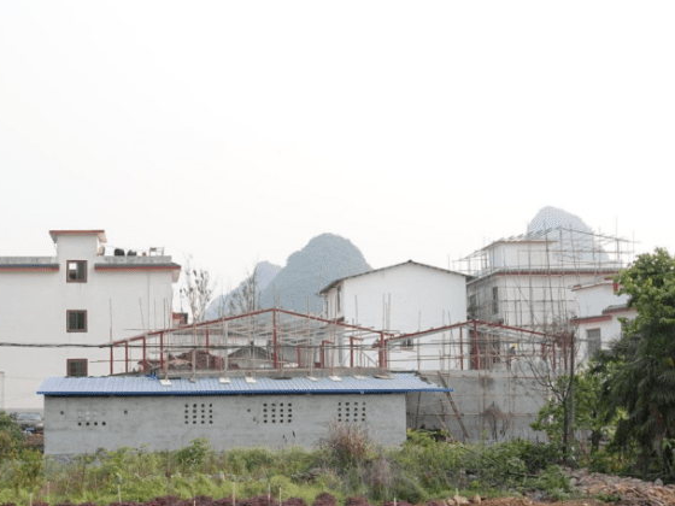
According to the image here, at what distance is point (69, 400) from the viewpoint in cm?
2363

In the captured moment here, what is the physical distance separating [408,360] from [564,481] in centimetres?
2123

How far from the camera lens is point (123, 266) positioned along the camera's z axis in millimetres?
42782

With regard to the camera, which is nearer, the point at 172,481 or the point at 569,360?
the point at 172,481

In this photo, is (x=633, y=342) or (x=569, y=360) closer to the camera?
(x=633, y=342)

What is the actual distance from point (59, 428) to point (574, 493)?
40.8ft

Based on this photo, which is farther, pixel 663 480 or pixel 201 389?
pixel 201 389

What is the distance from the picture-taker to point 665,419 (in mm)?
20384

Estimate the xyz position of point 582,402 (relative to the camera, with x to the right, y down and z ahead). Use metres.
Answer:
(6.15, 3.80, 24.40)

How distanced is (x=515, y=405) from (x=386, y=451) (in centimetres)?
815

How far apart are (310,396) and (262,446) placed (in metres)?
2.02

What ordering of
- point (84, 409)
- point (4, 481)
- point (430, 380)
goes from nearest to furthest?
point (4, 481) < point (84, 409) < point (430, 380)

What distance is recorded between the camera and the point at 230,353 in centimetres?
3944

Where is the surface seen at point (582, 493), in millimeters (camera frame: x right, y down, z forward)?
(4954, 4889, 19551)

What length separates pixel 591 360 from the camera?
937 inches

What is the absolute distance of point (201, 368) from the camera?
106 feet

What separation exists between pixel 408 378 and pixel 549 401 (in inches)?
194

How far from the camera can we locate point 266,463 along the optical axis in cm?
2186

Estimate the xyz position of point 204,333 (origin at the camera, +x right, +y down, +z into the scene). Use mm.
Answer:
(-4242, 2558, 30025)

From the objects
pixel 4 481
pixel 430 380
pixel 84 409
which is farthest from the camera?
pixel 430 380

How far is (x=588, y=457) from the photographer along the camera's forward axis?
2328 cm

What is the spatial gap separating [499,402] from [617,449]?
23.4 ft

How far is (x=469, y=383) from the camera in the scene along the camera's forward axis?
1145 inches
